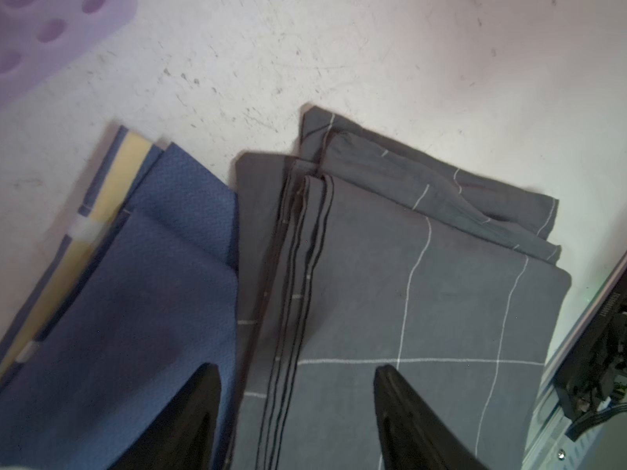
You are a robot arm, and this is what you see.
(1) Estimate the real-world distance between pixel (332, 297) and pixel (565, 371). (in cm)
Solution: roughly 27.1 cm
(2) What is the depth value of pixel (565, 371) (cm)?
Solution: roughly 26.2 cm
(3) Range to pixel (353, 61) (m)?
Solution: roughly 0.136 m
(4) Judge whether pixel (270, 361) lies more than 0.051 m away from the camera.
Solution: yes
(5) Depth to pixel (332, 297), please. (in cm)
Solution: roughly 13.5 cm
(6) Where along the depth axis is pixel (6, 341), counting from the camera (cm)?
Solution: roughly 8.8 cm
